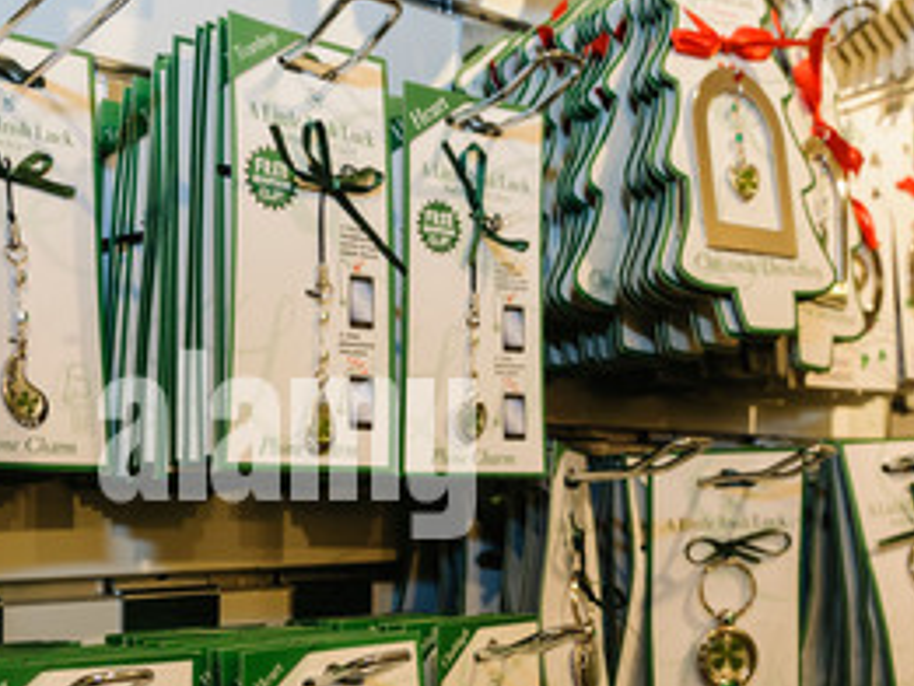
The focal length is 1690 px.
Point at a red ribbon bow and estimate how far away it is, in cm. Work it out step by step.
Position in the image: (814, 103)
Edge pixels: (807, 43), (849, 173)
Size in the image = √((849 - 807)² + (173 - 43)²) = 137 px
Real size ≈ 5.3 cm
Distance from the camera = focal length × real size / size in the image = 1690 × 5.3 / 137 = 65.4 cm
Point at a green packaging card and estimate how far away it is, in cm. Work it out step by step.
Position in the image: (306, 264)
Edge pixels: (299, 36), (316, 467)
Size in the image = √((316 - 299)² + (467 - 36)²) = 431 px
Real size ≈ 13.1 cm
Distance from the camera = focal length × real size / size in the image = 1690 × 13.1 / 431 = 51.4 cm
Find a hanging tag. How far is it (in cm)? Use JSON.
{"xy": [726, 600], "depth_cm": 65.7}
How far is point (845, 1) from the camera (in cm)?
69.8
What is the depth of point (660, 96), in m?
0.589
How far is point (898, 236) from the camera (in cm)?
74.1
